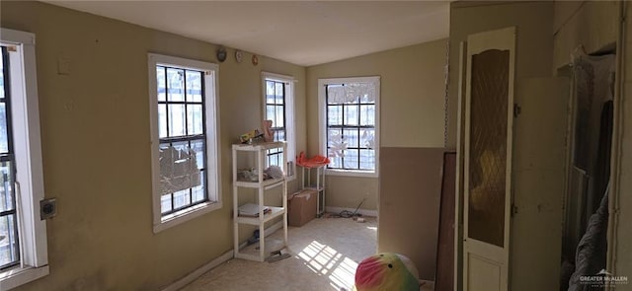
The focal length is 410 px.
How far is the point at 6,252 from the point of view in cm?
246

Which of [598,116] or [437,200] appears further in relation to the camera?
[437,200]

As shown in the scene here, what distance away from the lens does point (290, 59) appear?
5.60m

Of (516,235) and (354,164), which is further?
(354,164)

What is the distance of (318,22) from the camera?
375cm

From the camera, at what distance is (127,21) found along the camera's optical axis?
10.1 ft

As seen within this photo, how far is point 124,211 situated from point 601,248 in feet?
10.1

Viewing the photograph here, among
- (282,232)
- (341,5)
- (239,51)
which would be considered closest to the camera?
(341,5)

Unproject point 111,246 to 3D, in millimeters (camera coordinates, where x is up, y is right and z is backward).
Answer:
(-736, -1497, -3021)

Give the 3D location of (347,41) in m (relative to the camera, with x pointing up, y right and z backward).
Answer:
(1.23, 0.37, -4.89)

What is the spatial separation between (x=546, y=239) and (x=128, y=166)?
2.84 meters

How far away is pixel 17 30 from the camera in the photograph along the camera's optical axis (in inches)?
90.9

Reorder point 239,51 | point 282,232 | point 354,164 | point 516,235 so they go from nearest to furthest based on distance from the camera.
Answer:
point 516,235, point 239,51, point 282,232, point 354,164

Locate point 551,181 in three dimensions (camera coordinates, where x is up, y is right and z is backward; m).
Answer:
(-0.18, 1.20, -2.10)

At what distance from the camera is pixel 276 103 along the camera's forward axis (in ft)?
18.6

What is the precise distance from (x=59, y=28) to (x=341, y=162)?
447 centimetres

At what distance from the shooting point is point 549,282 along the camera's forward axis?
216 centimetres

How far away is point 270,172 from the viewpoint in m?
4.68

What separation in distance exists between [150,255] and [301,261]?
156 centimetres

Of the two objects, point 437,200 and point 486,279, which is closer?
point 486,279

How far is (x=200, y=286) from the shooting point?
373cm

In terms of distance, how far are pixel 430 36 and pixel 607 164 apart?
3329 millimetres

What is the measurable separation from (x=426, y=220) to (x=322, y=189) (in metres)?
2.79
